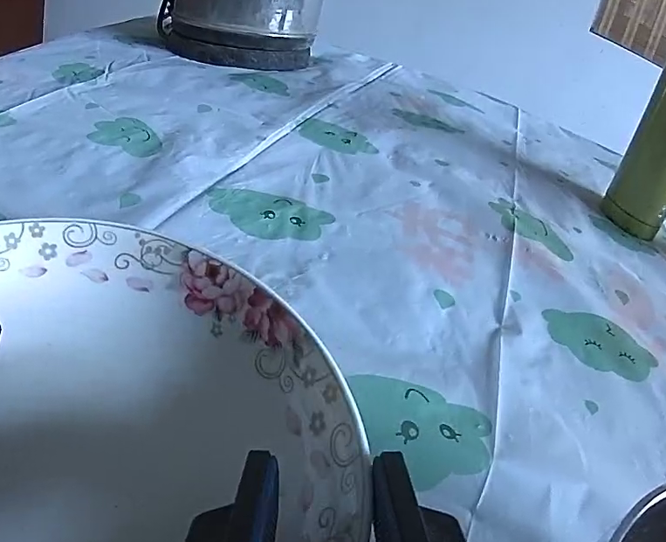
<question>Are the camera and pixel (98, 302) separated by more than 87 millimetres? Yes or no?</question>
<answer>yes</answer>
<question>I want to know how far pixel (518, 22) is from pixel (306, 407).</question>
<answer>1701 millimetres</answer>
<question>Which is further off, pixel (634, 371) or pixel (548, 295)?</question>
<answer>pixel (548, 295)</answer>
